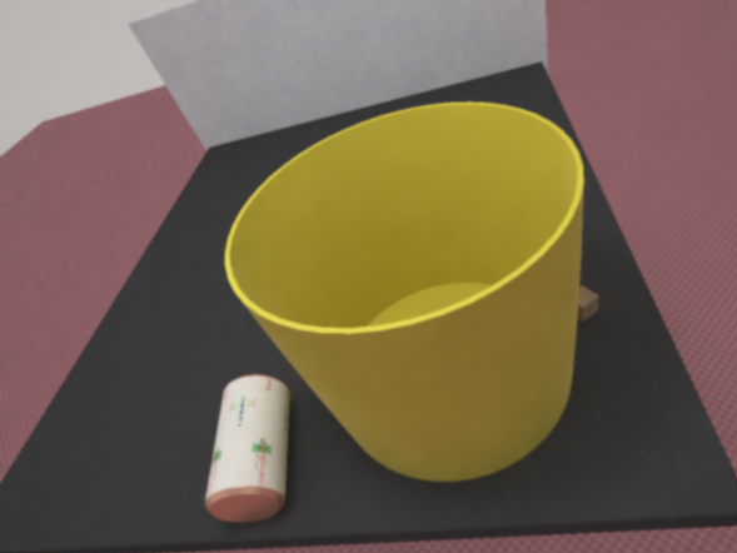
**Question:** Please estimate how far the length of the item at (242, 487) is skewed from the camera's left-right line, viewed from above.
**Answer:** 85 degrees.

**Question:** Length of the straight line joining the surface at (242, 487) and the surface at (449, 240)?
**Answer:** 31.8 centimetres.

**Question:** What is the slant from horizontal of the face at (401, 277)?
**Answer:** 87 degrees.

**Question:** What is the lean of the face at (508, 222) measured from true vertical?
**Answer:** 2 degrees.

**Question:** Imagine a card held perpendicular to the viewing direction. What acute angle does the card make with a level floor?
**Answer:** 50 degrees.

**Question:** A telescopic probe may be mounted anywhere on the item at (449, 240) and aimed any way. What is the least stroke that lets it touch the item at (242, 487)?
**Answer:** 4.5 centimetres.

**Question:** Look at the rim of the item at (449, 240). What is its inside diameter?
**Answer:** 24.9 centimetres.

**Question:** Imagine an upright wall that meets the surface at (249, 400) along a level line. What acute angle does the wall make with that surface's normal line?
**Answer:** 19 degrees.

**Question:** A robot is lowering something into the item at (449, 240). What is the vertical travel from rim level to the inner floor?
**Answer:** 21.7 centimetres.

